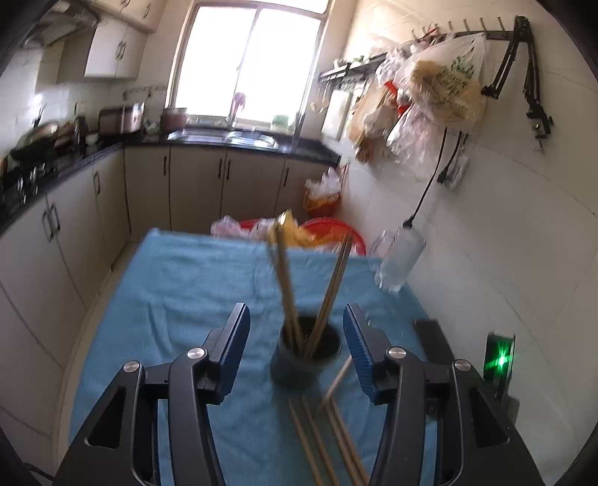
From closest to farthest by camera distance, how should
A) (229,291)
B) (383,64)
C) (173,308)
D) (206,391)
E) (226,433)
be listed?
(206,391)
(226,433)
(173,308)
(229,291)
(383,64)

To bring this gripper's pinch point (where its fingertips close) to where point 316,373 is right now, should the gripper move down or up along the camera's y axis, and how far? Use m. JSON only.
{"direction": "down", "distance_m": 0.125}

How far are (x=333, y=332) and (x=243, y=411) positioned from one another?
0.169m

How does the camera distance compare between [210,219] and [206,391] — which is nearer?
[206,391]

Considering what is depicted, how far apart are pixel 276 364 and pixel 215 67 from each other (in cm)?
210.1

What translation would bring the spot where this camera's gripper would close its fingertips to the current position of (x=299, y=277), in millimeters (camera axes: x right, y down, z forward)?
(5, 30, 390)

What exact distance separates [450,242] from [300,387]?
578mm

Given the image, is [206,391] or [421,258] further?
[421,258]

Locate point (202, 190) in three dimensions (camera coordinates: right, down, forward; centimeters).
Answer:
(-61.7, -37.9, 137.3)

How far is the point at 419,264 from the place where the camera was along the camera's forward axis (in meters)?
0.701

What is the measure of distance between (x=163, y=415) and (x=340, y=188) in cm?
124.8

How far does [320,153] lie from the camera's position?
1.509 m

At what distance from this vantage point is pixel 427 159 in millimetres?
620

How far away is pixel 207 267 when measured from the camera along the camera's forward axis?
470 millimetres

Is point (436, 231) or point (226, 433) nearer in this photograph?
point (226, 433)

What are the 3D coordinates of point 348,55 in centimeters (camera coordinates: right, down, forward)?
(39.3, -149.2, 126.6)

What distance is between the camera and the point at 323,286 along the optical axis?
20.31 inches

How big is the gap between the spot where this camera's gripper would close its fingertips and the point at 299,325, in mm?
179

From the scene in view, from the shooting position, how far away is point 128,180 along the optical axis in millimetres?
1200

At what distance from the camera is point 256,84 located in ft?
5.034

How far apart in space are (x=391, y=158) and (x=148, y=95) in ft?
6.223

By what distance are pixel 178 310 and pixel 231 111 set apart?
5.668ft

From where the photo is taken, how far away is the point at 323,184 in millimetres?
1255

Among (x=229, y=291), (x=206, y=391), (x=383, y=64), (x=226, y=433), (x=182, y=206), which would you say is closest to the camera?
(x=206, y=391)

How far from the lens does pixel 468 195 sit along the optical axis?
1.664 ft

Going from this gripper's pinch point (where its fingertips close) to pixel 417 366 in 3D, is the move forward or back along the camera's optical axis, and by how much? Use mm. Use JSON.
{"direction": "back", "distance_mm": 63}

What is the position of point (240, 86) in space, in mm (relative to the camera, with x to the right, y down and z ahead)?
(-472, -1350, 1519)
